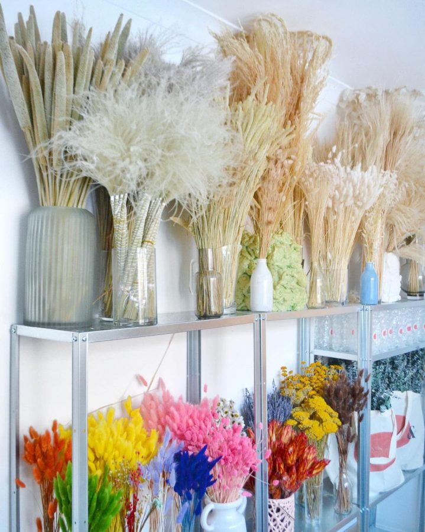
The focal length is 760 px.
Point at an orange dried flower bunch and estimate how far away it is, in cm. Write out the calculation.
Position in the image: (289, 460)
Endpoints: (282, 423), (294, 492)
Apparent size = sqrt((294 - 282)^2 + (492 - 423)^2) = 70 px
Real size ≈ 20.9 cm
Distance = focal length * real size / apparent size = 760 * 20.9 / 70 = 226.9 cm
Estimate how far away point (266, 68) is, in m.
2.31
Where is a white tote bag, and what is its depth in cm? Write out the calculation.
Position in the image: (378, 456)
Endpoints: (353, 500), (395, 415)
Apparent size = sqrt((395 - 353)^2 + (500 - 415)^2) = 95 px
Real size ≈ 34.3 cm
Distance = focal length * real size / apparent size = 760 * 34.3 / 95 = 274.4 cm
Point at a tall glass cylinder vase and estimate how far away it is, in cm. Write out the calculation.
Position in the image: (60, 267)
Endpoints: (58, 326), (62, 207)
Apparent size = sqrt((62 - 58)^2 + (326 - 207)^2) = 119 px
Real size ≈ 29.0 cm
Distance = focal length * real size / apparent size = 760 * 29.0 / 119 = 185.2 cm
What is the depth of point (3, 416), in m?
1.89
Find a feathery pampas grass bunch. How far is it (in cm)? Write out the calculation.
Position in the image: (153, 150)
Endpoints: (123, 315), (198, 53)
Apparent size = sqrt((198 - 123)^2 + (315 - 53)^2) = 273 px
Real size ≈ 66.4 cm
Distance = focal length * real size / apparent size = 760 * 66.4 / 273 = 184.8 cm
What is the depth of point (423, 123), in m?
2.93
